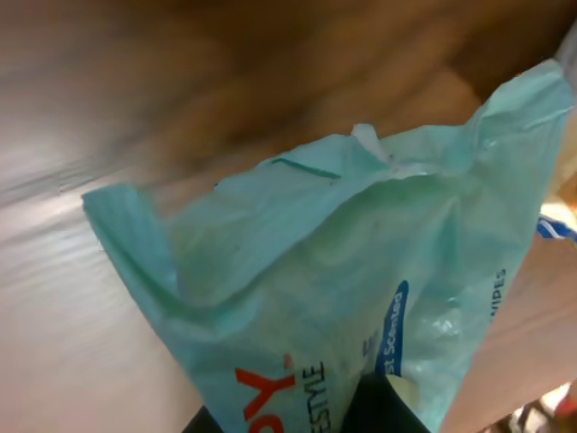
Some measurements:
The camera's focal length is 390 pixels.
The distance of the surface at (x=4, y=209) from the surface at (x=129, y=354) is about 9.0cm.
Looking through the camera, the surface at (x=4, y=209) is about 12.7cm away.
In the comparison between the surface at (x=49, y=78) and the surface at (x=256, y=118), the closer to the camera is the surface at (x=49, y=78).
